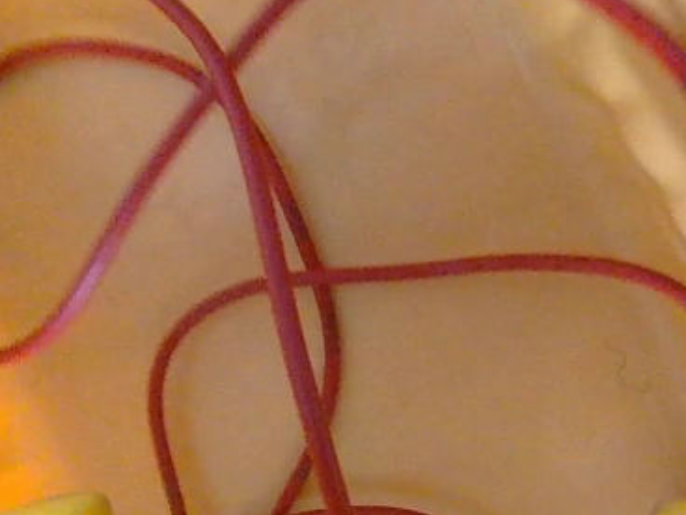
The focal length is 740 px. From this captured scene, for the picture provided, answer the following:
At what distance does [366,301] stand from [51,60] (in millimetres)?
84

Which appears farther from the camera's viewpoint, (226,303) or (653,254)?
(226,303)

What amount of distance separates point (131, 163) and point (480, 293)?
0.078 meters

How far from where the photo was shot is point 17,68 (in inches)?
6.30

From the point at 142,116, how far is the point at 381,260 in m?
0.059

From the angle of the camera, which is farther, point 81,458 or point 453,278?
point 81,458

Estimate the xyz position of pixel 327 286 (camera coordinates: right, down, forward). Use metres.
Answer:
(-0.003, 0.006, 0.152)

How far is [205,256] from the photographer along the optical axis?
6.18 inches

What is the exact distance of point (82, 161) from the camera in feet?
0.525

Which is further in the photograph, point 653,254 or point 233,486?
point 233,486

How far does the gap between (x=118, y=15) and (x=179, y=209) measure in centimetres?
4.2

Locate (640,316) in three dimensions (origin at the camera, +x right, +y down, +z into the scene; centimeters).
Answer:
(5.8, 1.1, 13.9)

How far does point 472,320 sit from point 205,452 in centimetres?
6.5

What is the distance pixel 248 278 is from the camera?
15.5cm

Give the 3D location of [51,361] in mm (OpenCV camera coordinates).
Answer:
(-65, 23, 166)

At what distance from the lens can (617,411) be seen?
0.142 m

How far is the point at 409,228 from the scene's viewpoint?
0.483ft

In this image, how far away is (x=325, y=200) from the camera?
0.493 feet

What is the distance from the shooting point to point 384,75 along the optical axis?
0.145 m

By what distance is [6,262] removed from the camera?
0.543ft

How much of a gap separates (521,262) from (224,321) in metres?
0.063
